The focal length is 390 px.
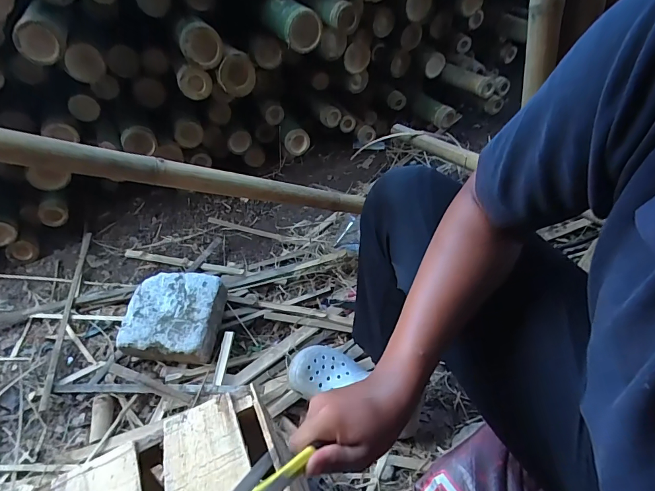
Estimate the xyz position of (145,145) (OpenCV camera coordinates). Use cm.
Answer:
(-48.7, -26.8, 104.5)

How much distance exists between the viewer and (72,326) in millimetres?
971

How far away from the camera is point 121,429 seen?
0.811 m

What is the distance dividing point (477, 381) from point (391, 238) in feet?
0.703

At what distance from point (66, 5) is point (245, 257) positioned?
0.696 meters

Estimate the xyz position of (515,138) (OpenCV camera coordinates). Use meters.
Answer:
(0.154, -0.087, 0.320)

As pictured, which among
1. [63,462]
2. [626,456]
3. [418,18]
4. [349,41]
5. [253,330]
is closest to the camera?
[626,456]

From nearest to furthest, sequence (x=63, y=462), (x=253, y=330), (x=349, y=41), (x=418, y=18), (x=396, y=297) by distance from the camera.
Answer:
(x=396, y=297) → (x=63, y=462) → (x=253, y=330) → (x=349, y=41) → (x=418, y=18)

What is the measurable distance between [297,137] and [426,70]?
499mm

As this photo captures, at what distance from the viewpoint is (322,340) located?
0.911 m

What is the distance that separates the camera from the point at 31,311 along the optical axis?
3.265 ft

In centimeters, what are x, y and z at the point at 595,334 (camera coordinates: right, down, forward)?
(20.5, 6.8, 29.8)

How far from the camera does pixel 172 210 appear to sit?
125.8cm

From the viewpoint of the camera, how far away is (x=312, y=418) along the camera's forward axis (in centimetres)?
36.7

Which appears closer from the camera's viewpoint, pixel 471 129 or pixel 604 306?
pixel 604 306

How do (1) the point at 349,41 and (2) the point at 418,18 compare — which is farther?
(2) the point at 418,18

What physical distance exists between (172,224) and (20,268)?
0.436 meters

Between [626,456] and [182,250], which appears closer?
[626,456]

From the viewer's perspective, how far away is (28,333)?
96.6cm

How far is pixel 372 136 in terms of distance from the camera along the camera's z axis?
4.573 ft

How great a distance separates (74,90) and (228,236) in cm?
55.8

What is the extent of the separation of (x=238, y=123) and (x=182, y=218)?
1.266 ft

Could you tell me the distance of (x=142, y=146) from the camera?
3.431 feet
